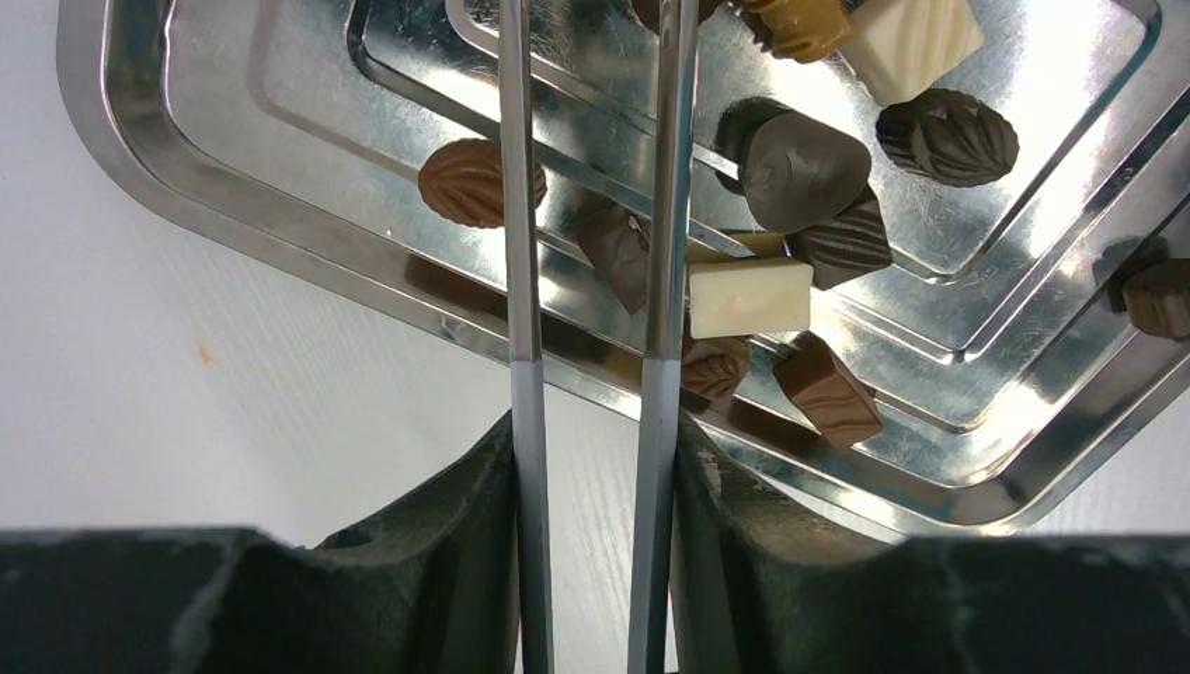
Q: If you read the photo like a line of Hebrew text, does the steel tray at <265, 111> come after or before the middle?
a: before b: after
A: b
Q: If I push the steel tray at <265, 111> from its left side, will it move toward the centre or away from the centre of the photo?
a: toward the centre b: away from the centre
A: a
